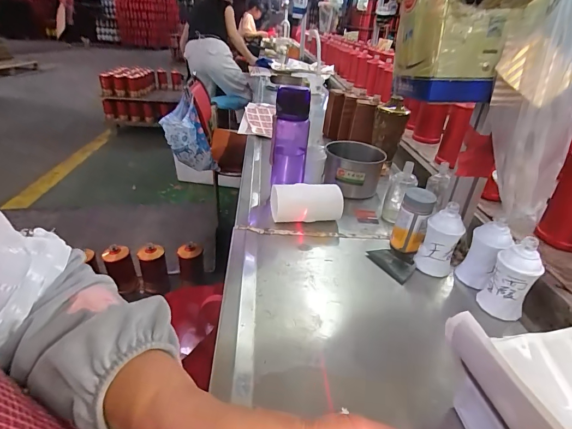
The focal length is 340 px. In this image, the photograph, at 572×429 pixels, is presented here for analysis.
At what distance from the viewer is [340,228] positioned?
2.178ft

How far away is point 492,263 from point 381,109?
542 millimetres

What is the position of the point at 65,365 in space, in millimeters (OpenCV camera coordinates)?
(-145, 100, 226)

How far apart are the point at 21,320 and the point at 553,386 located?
46.8 centimetres

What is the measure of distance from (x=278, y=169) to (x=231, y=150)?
0.932m

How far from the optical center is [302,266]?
0.540 m

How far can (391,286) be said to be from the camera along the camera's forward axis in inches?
20.69

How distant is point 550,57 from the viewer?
1.266 ft

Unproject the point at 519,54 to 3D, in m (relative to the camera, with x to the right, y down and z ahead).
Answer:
(0.284, -0.194, 0.402)

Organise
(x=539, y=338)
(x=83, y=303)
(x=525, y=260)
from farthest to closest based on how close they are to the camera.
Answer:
(x=525, y=260) → (x=539, y=338) → (x=83, y=303)

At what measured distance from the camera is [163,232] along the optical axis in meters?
1.785

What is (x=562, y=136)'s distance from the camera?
38.7 centimetres

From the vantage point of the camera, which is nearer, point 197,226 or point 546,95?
point 546,95

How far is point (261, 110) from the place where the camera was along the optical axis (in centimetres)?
118.3

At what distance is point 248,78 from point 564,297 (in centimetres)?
259.9

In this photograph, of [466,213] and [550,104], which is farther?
[466,213]

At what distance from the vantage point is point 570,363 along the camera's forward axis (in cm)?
33.0

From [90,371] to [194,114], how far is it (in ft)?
4.134

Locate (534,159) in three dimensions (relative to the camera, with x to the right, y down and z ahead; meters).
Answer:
(0.305, -0.067, 0.403)

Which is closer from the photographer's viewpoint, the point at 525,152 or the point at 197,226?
the point at 525,152

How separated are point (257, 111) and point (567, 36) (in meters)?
0.917

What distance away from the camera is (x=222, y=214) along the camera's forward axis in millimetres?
2079

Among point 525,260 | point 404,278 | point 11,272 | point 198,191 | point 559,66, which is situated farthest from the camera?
point 198,191
